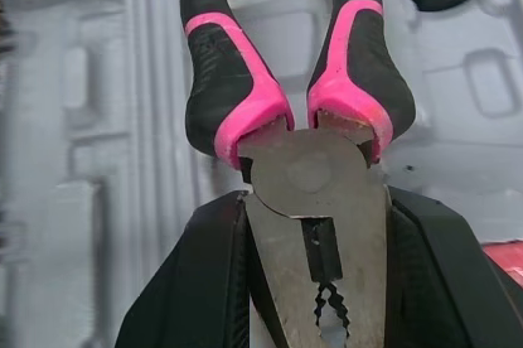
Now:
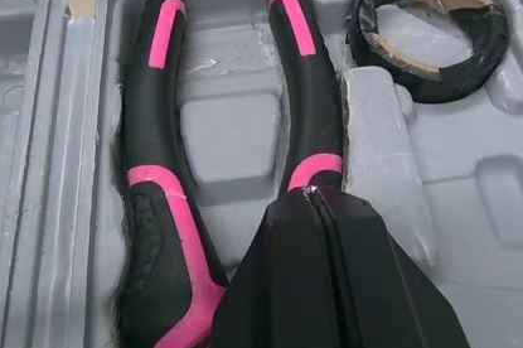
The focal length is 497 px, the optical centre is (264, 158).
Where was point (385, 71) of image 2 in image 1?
out of view
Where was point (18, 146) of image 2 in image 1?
[128, 63]
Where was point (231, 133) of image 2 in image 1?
[278, 44]
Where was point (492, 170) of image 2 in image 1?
[478, 61]
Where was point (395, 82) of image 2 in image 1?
out of view
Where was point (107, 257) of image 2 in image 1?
hidden
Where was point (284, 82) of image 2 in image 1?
[317, 3]
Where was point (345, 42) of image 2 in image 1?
out of view
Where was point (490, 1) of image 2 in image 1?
out of view
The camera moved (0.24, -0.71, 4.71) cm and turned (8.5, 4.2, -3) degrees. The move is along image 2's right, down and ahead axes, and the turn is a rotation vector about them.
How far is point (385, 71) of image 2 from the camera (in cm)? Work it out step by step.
Same point in image 1: out of view, so can't triangulate
Depth: about 13.1 cm
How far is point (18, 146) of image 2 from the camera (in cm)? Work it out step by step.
Same point in image 1: (128, 63)
Lens distortion: small
Corrected for the turn = (128, 63) rotated by (-8.5, -4.2, 3) degrees = (94, 129)
Parallax in x = 94 - 18 = 76 px
Pixels from centre = 94 - 264 = -170 px
Depth = (focal length * move right - pixels from centre * move ahead) / parallax = (497 * 0.24 - (-170) * 4.71) / 76 = (119.28 - (-800.7)) / 76 = 919.98 / 76 = 12.1 cm
